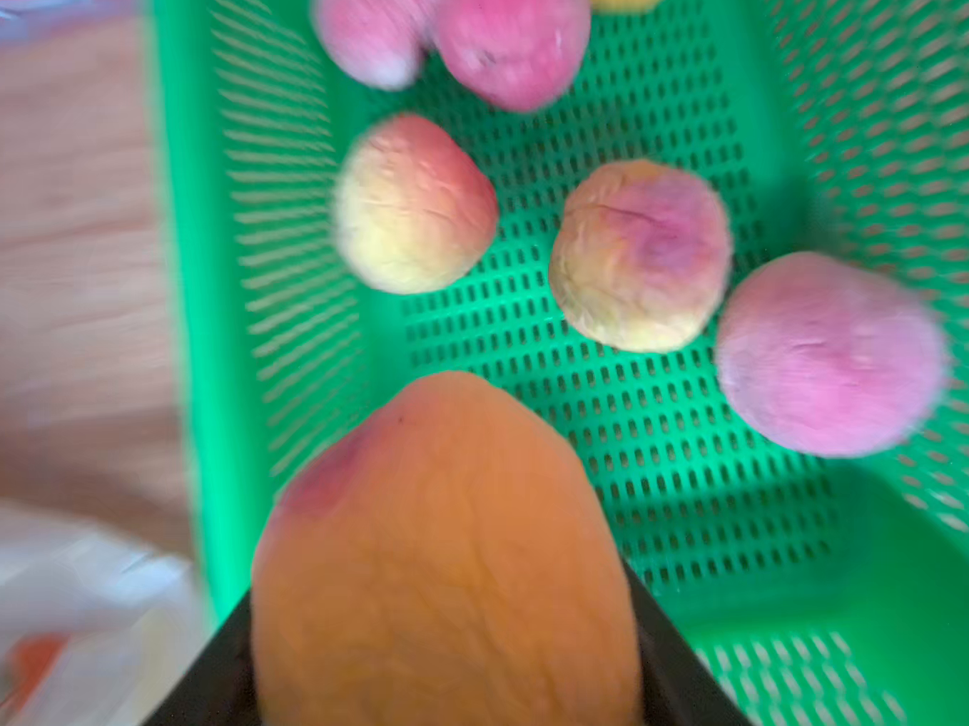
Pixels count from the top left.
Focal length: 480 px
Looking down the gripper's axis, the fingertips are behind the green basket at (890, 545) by 2.5 in.
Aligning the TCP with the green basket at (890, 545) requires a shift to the right.
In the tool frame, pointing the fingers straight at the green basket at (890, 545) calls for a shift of 6.7 in to the right and 2.9 in down.
